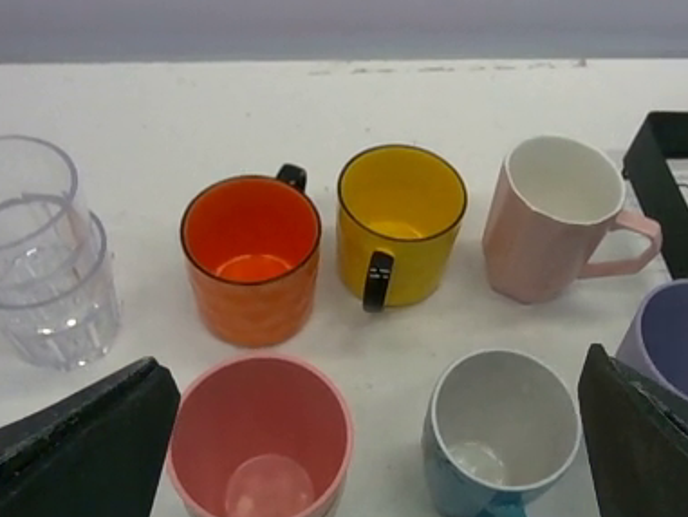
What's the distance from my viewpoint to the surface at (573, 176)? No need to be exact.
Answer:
486 millimeters
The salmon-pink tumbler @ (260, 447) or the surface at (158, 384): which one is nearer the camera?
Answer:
The surface at (158, 384)
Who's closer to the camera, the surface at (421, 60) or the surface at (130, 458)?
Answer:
The surface at (130, 458)
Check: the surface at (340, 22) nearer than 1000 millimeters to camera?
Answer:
Yep
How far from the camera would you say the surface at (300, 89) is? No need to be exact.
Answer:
658 millimeters
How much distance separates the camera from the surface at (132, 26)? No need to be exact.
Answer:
676 millimeters
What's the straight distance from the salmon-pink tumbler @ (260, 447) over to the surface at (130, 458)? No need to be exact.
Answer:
266 millimeters
